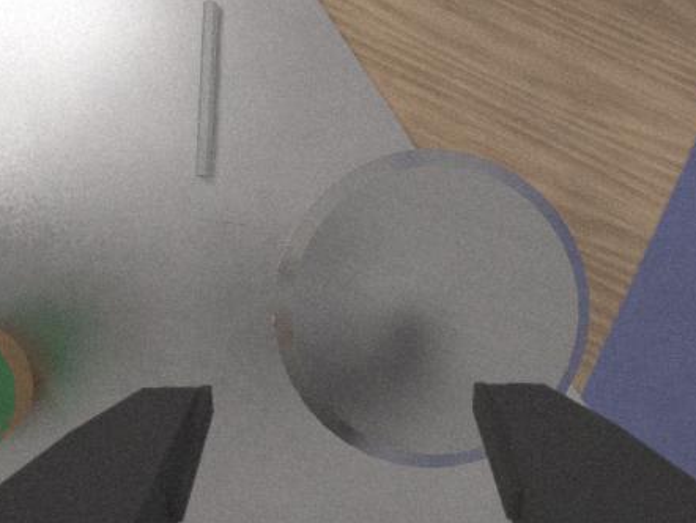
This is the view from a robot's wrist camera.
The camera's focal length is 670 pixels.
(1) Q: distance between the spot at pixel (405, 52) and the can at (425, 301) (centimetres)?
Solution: Roughly 15.2 cm.
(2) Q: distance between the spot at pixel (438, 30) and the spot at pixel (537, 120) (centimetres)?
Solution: Roughly 5.3 cm.
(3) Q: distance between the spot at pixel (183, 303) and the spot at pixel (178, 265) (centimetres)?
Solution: Roughly 1.4 cm.
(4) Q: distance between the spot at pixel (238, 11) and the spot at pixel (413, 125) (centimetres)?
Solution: Roughly 8.1 cm.
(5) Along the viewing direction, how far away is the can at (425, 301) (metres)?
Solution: Roughly 0.135 m.
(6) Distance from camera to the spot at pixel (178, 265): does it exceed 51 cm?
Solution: No.
